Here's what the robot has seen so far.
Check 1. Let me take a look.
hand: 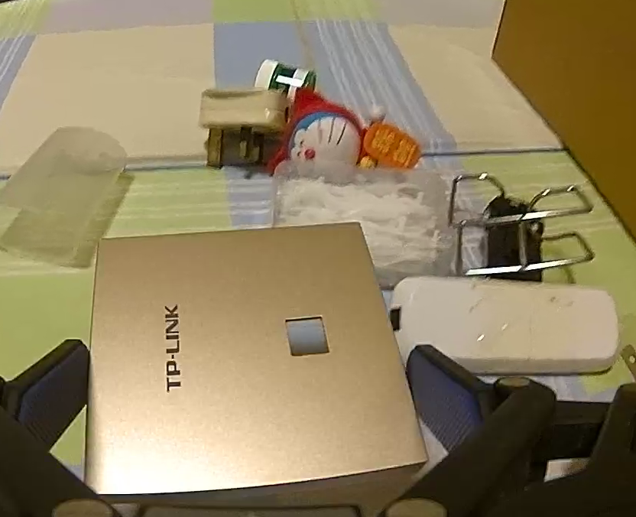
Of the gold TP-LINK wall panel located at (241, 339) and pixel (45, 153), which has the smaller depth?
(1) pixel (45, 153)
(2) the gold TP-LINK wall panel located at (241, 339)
(2)
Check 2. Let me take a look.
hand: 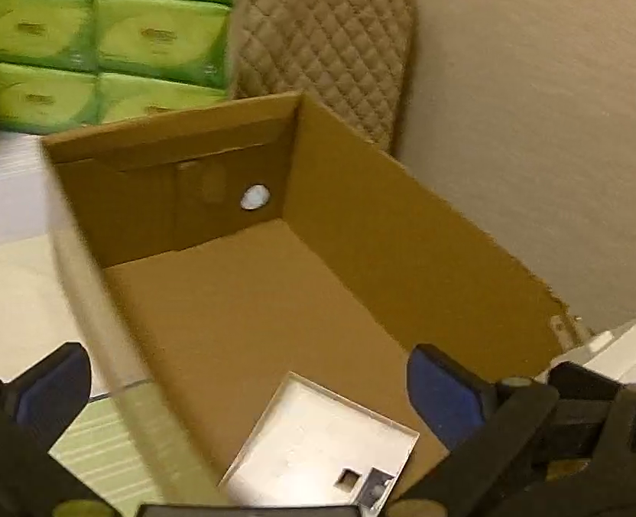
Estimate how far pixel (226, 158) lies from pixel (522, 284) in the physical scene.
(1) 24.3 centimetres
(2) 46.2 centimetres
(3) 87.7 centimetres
(1)
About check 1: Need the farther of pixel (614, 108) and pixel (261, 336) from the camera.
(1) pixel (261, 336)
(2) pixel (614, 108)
(2)
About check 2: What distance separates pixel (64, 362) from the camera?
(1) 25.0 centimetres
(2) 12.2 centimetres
(2)
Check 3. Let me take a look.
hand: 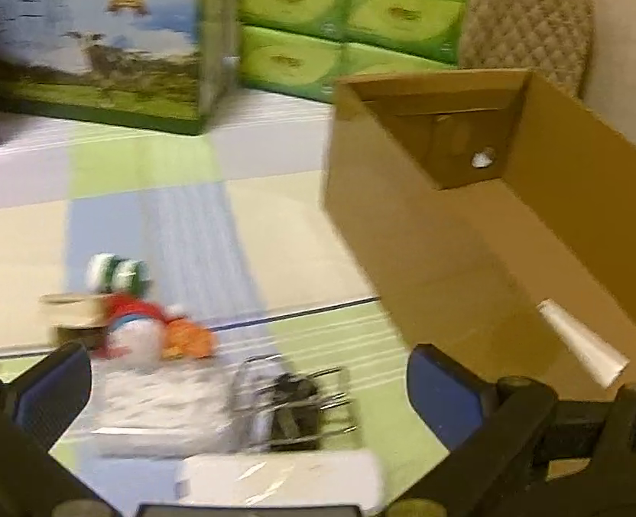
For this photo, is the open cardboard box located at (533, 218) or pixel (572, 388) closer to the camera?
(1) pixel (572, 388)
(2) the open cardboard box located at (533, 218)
(1)
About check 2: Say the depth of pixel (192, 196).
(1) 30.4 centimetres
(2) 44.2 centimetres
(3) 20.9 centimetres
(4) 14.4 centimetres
(2)
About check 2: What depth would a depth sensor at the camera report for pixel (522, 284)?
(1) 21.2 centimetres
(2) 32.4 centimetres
(2)
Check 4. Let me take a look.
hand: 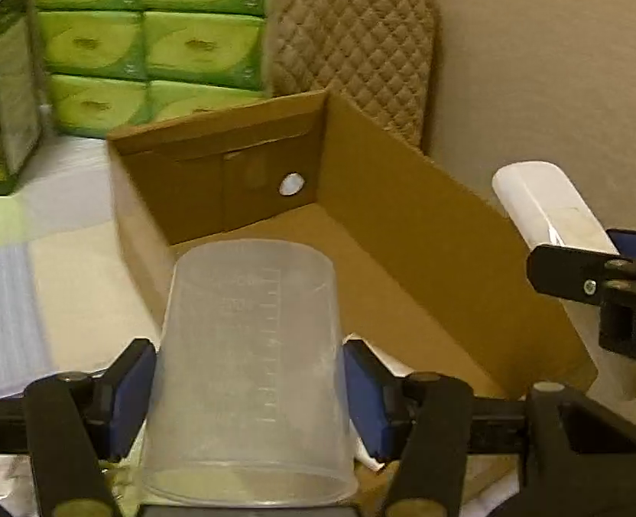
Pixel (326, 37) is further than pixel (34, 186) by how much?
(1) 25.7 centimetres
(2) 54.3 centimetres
(1)
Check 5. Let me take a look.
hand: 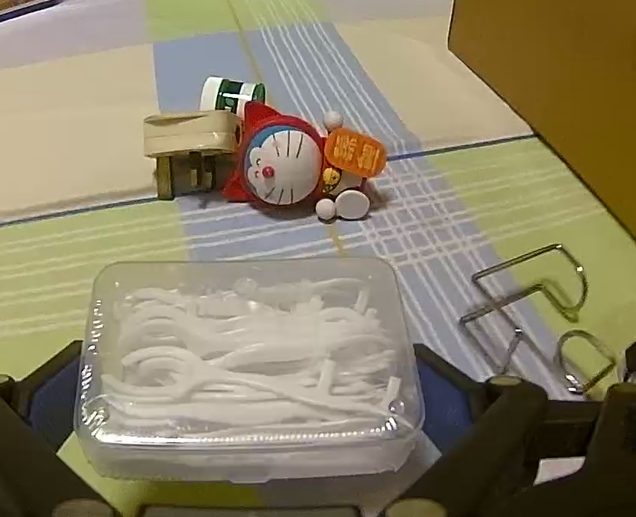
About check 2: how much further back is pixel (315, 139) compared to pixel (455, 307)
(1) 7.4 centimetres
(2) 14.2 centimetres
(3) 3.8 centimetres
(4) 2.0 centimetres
(1)
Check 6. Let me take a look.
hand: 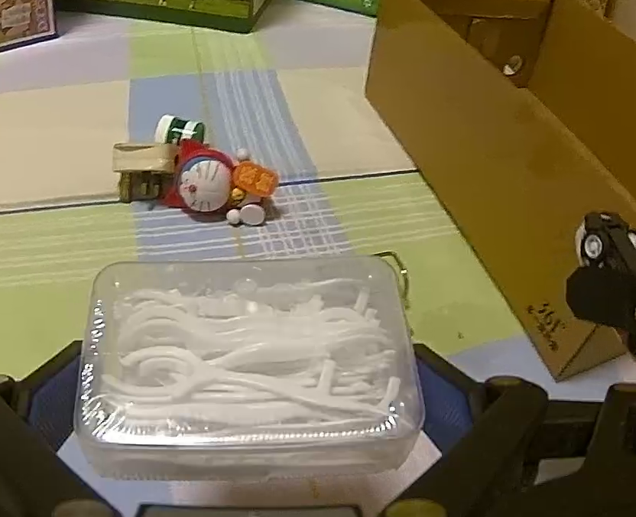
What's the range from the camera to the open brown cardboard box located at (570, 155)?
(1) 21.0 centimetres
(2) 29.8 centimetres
(2)
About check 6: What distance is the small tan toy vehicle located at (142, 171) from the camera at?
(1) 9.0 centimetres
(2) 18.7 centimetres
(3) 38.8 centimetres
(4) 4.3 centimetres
(3)
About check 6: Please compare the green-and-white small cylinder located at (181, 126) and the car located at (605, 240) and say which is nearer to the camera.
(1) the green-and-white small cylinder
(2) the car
(2)
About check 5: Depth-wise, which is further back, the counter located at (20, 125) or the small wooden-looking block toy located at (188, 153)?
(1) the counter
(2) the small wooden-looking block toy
(1)
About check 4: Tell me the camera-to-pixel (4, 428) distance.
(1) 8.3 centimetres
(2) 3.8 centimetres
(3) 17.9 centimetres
(1)
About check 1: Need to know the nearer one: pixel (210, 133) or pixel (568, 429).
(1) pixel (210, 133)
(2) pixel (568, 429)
(2)
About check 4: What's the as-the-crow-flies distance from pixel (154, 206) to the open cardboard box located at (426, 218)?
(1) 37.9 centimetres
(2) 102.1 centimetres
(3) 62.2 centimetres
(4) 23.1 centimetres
(4)
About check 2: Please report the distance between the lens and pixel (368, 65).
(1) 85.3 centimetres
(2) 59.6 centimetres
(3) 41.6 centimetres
(1)
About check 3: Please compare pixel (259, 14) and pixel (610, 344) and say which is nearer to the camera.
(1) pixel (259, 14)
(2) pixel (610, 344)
(2)
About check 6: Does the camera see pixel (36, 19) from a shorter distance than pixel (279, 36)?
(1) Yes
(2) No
(1)
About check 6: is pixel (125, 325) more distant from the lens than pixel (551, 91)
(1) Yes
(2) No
(2)
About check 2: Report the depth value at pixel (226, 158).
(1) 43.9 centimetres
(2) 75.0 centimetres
(1)
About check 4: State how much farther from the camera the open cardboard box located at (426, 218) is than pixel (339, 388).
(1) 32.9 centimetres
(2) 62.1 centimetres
(1)
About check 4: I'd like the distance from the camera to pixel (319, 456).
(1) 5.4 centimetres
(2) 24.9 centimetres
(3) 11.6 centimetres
(3)
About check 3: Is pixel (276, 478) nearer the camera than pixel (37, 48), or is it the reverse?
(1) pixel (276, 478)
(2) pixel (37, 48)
(1)
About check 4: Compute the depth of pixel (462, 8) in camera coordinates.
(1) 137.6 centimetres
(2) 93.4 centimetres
(2)
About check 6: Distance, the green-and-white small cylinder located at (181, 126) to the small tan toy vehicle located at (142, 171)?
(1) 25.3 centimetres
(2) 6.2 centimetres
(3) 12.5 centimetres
(2)
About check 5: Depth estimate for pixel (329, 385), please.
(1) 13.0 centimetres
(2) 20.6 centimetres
(1)
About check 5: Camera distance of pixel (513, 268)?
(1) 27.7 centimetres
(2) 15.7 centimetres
(1)
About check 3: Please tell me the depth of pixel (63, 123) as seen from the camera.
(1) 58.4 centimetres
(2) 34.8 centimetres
(1)
